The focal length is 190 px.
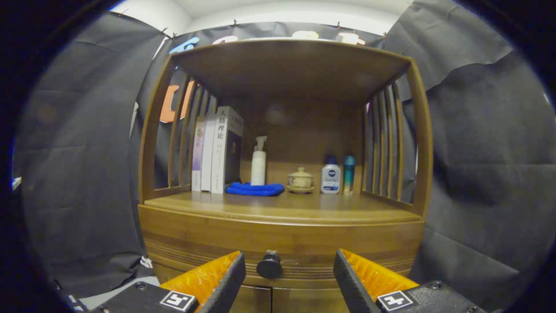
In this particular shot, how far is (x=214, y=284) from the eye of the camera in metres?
0.082

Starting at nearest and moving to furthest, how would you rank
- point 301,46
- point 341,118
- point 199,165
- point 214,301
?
point 214,301 < point 301,46 < point 199,165 < point 341,118

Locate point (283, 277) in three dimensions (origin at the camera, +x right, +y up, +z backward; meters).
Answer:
(0.004, -0.220, -0.239)

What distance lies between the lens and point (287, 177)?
619 millimetres

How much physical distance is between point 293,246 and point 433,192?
2.671ft

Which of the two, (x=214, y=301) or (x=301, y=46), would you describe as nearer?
(x=214, y=301)

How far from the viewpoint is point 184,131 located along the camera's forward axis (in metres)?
0.456

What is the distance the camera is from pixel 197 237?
0.260 m

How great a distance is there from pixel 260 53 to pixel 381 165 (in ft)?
1.449

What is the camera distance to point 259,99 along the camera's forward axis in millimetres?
656

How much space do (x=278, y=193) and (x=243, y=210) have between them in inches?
8.34

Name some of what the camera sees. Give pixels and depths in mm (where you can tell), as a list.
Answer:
- closed drawer [282, 244]: 248 mm
- blue cloth [254, 189]: 479 mm
- bench [287, 202]
- spray bottle [258, 162]: 585 mm
- lidded cup [300, 180]: 541 mm

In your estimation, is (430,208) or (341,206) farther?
(430,208)

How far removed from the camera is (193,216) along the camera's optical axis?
0.266m

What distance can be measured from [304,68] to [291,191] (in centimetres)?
40.2

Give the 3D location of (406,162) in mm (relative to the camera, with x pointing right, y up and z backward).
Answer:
(707, -11, -856)

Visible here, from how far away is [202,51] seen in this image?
333mm

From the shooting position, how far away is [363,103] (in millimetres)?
596
